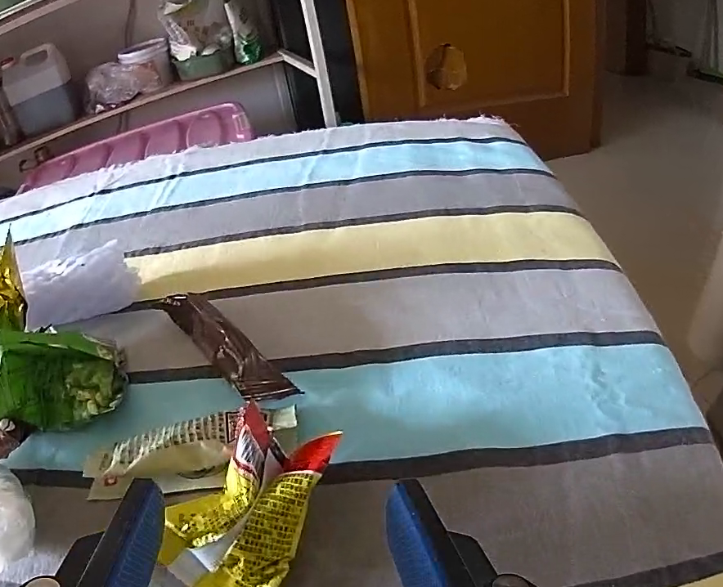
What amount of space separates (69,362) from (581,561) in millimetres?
205

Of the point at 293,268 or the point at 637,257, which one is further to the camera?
the point at 637,257

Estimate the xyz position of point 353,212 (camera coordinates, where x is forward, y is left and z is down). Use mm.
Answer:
(290, 4, -47)

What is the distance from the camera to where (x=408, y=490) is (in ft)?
0.352

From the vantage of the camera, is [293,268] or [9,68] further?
[9,68]

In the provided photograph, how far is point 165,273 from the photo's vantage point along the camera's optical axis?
0.263m

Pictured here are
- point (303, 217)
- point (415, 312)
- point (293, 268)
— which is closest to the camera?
point (415, 312)

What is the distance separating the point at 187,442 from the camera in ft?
0.514

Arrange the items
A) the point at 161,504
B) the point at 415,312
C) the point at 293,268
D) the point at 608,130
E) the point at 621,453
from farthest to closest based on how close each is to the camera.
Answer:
the point at 608,130 → the point at 293,268 → the point at 415,312 → the point at 621,453 → the point at 161,504

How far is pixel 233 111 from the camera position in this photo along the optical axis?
104.5 centimetres

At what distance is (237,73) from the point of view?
1.166m

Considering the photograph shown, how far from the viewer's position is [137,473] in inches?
5.84

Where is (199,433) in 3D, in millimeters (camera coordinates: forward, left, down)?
(160, 54, 47)

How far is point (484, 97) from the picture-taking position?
125.2 centimetres

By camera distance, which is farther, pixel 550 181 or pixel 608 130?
pixel 608 130

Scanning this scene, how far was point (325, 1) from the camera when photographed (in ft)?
3.445

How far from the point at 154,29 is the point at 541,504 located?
1.378 meters

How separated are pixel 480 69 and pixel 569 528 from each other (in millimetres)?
1274

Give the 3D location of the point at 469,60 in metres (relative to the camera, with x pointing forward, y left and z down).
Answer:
(1.177, -0.295, -0.599)

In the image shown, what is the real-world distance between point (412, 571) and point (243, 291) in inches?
6.91

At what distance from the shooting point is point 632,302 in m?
0.217

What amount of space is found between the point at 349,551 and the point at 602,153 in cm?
168.0

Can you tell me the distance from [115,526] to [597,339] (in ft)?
0.627
